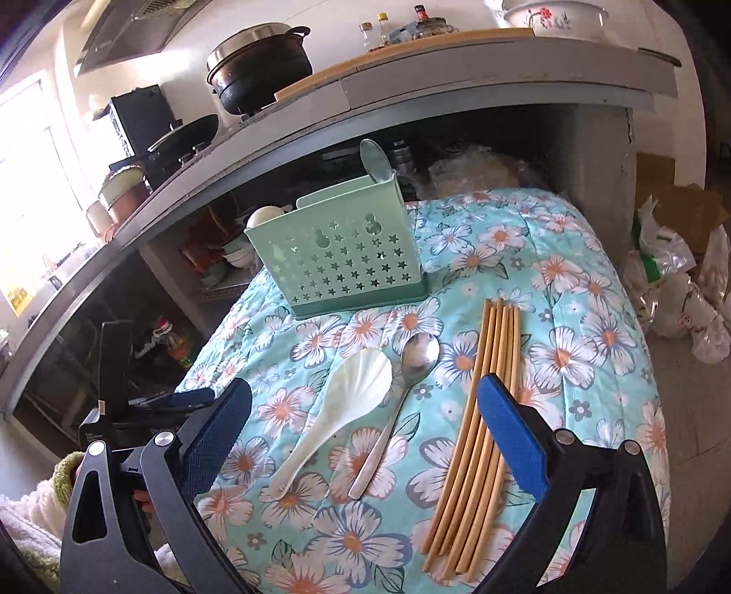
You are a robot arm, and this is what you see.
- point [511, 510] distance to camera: 5.0 inches.
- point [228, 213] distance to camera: 46.7 inches.
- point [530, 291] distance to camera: 9.9 inches.
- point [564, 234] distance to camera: 11.6 inches.
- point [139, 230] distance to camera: 28.0 inches.
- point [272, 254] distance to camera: 12.6 inches.
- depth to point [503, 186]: 19.0 inches.
